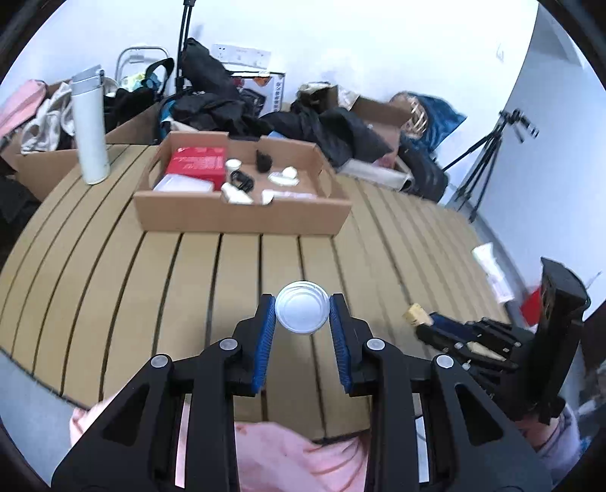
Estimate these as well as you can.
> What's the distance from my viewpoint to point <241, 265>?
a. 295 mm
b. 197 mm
a.
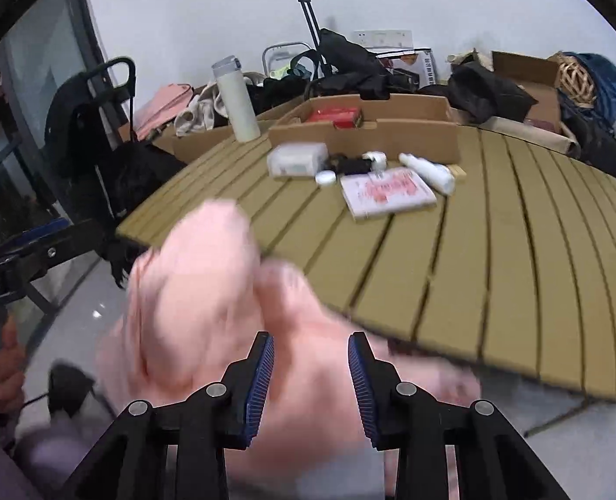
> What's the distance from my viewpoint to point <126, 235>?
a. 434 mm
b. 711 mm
a.
